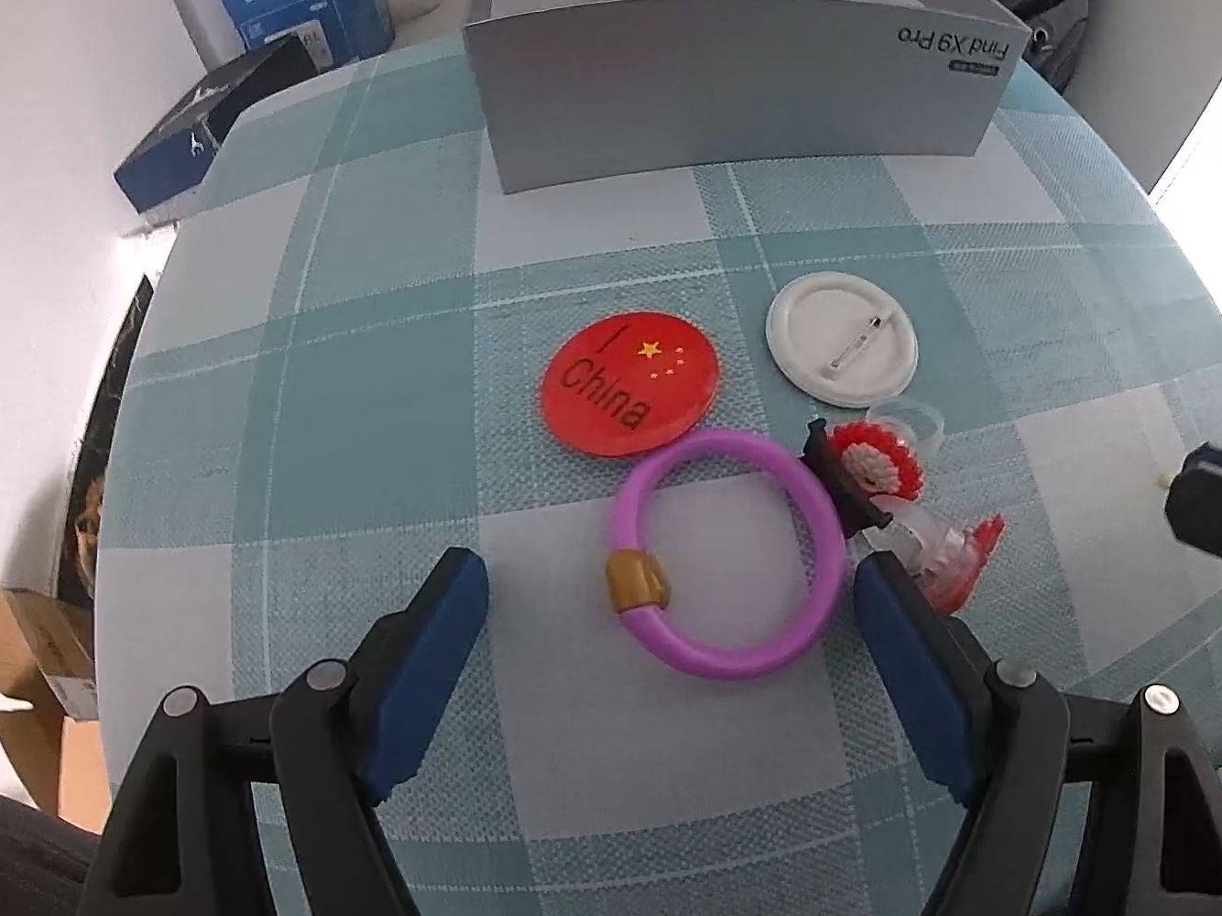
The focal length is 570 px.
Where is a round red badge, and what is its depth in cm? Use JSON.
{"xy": [630, 381], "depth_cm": 13.0}
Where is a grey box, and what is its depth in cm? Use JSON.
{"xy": [630, 42], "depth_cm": 12.8}
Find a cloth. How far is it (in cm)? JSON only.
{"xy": [355, 323], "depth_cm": 14.7}
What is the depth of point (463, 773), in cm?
9.9
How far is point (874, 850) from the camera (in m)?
0.092
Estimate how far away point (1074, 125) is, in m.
0.207
